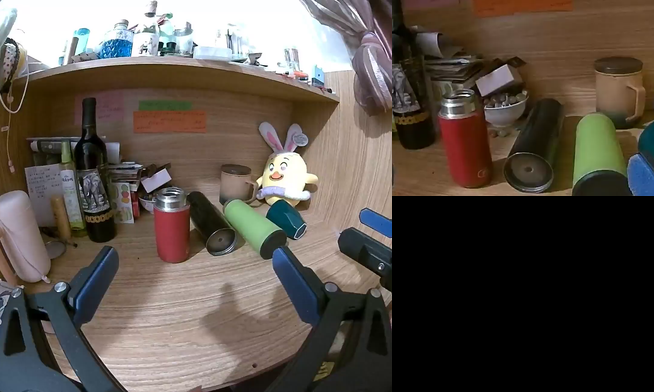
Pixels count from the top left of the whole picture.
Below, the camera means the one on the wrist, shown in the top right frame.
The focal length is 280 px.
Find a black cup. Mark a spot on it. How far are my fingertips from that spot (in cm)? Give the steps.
Where the fingertips would meet: pixel (511, 152), depth ≈ 12.9 cm
Black cup: pixel (534, 144), depth ≈ 35.2 cm
Ahead = object depth - fingertip depth = 35.2 - 12.9 = 22.3 cm
Right of the fingertips ≈ 3.3 cm
Down from the fingertips ≈ 5.2 cm
Straight-line distance = sqrt(ahead^2 + right^2 + down^2) = sqrt(22.3^2 + 3.3^2 + 5.2^2) = 23.1 cm
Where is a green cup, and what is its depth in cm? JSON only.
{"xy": [598, 165], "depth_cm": 27.5}
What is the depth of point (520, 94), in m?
0.54
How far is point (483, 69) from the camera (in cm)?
53.2
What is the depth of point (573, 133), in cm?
49.0
